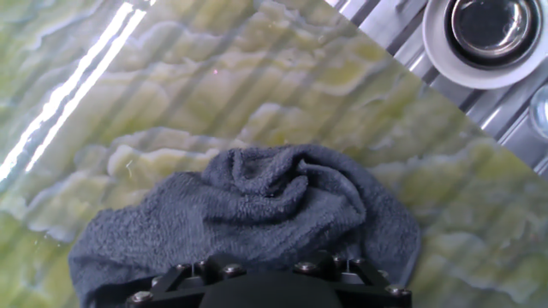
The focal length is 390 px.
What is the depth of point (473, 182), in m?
0.336
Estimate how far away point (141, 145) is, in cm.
35.6
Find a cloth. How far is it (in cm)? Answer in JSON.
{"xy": [282, 202], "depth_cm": 26.8}
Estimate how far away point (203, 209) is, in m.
0.254
